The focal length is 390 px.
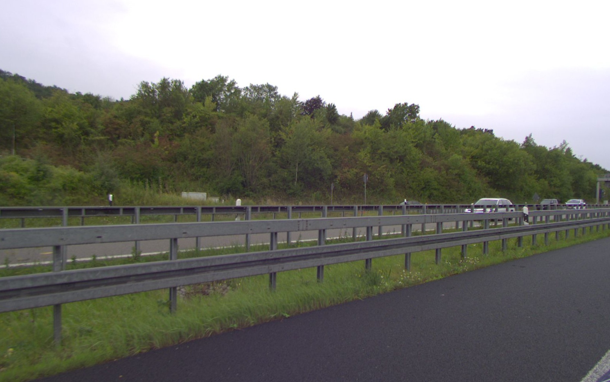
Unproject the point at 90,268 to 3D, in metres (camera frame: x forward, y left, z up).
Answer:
(6.84, 3.87, -1.34)

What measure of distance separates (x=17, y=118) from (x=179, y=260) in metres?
46.2

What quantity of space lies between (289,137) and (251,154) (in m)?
5.31

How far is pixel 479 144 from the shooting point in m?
76.7

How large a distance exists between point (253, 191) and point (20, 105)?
2785 centimetres

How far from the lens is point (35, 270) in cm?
644

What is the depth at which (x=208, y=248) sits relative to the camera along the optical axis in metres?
8.68

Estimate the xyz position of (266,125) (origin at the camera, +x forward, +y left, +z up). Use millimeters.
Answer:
(45782, 4607, 7399)

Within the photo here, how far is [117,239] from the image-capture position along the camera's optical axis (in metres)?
4.25

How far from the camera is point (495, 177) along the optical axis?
71.2 metres

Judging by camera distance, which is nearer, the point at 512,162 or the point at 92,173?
the point at 92,173

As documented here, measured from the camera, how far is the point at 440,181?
5867cm

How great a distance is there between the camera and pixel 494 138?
2869 inches

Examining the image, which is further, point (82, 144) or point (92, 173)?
point (82, 144)

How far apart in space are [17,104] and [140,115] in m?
12.9

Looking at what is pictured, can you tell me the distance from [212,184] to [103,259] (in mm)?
37525

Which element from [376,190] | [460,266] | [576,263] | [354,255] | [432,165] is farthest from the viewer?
[432,165]

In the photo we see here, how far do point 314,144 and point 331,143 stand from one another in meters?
3.99

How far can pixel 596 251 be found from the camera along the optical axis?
471 inches

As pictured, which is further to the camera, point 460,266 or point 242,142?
point 242,142

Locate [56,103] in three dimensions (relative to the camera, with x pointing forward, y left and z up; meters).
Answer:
(46.95, 30.69, 10.38)

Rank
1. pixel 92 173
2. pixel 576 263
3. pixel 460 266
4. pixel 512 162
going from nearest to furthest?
pixel 460 266 < pixel 576 263 < pixel 92 173 < pixel 512 162

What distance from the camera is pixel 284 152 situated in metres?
48.3
